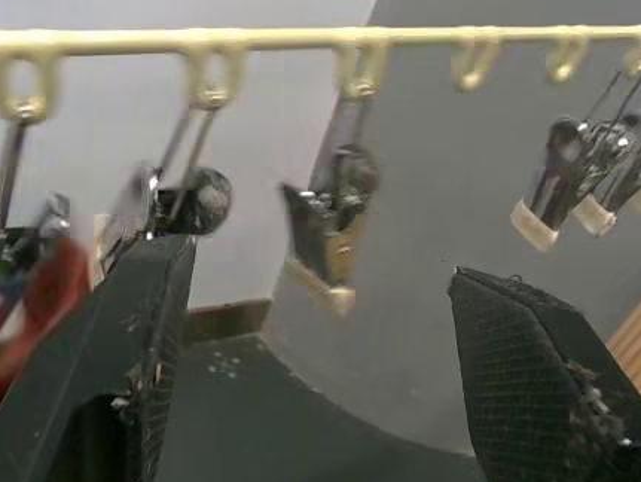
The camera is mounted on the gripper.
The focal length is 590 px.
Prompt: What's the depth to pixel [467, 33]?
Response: Roughly 17.4 cm.

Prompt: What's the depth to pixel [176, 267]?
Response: Roughly 8.5 cm.

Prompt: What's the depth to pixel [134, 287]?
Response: Roughly 7.7 cm.

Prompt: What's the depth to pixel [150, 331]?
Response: Roughly 7.1 cm.

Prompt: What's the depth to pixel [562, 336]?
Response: Roughly 7.9 cm.

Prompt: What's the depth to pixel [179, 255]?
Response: Roughly 8.9 cm.

